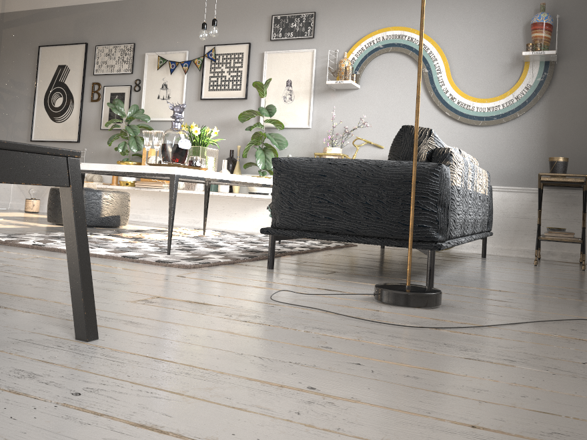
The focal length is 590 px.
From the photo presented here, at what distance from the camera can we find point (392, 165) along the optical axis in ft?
9.20

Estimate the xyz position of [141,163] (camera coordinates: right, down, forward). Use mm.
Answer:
(-1691, -626, 6513)

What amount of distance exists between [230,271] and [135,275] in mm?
505

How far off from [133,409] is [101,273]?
1661 mm

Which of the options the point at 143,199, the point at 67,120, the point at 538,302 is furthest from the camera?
the point at 67,120

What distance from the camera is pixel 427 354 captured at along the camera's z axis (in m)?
1.54

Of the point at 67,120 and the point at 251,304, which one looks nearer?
the point at 251,304

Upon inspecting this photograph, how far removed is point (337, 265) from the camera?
3.49 m

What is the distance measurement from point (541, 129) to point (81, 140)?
5.18 metres

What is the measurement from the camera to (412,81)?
215 inches

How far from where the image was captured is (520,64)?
506cm

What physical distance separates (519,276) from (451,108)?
2.17 meters

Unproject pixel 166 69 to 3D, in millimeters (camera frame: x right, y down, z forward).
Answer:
(-1447, -1717, 6589)

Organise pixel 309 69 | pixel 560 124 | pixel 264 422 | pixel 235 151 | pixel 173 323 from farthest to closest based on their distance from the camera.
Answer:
pixel 235 151, pixel 309 69, pixel 560 124, pixel 173 323, pixel 264 422

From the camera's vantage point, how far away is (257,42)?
20.1 ft

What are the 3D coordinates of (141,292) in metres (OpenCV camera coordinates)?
(-0.55, 0.26, 2.17)

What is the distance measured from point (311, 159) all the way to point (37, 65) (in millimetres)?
5815

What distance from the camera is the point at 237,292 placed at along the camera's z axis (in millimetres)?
2299

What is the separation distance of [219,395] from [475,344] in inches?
33.7

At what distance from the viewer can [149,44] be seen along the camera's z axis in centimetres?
672

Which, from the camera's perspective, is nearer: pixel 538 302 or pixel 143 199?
pixel 538 302

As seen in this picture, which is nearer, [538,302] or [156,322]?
[156,322]

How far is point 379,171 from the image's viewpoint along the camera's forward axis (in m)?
2.80
